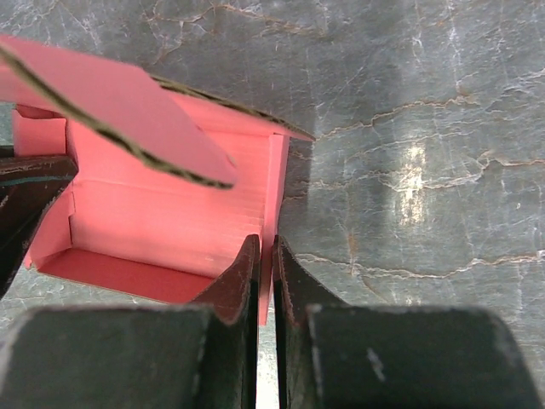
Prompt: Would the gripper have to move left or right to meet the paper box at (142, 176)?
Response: The answer is left.

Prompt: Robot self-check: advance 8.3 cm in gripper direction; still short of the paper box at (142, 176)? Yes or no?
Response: No

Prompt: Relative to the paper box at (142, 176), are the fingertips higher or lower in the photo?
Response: The fingertips are lower in the photo.

